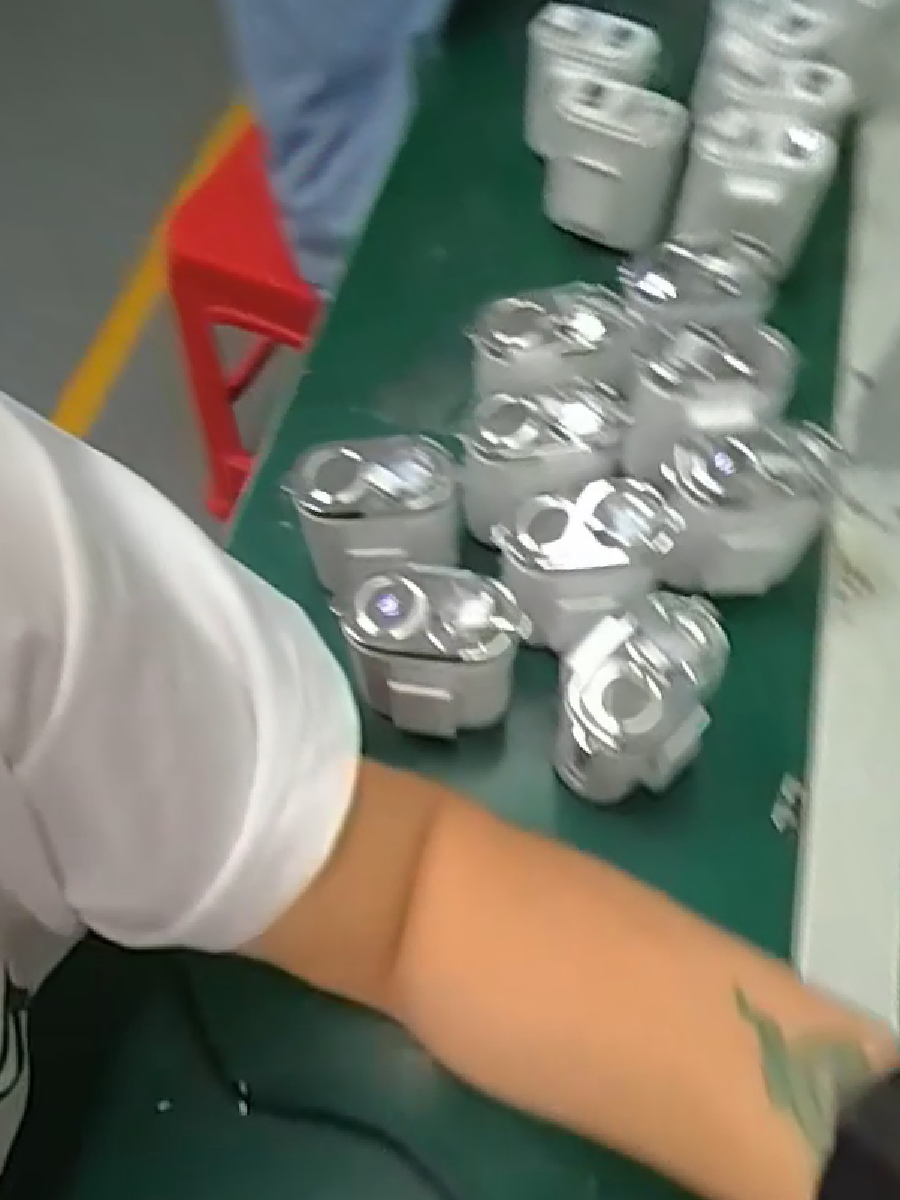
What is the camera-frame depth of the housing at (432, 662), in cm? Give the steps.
Edges: (338, 625), (529, 625)
True span across the view ≈ 8.1 cm
Span in the image = 529 − 338 = 191 px
Focal length ≈ 910 px
Depth = focal length × true span / span in the image = 910 × 8.1 / 191 = 38.6 cm
